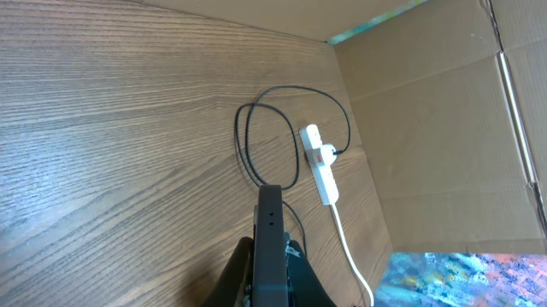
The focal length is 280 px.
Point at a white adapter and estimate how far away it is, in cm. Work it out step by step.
Location: (320, 153)
Opposite edges: (311, 125), (336, 200)
Apparent size = √((336 − 311)² + (200 − 125)²) = 79 px
True size ≈ 20.6 cm
Distance from the camera = focal length × true size / apparent size = 280 × 20.6 / 79 = 73.0 cm
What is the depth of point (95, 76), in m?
0.345
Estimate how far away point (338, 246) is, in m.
0.730
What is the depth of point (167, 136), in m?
0.407
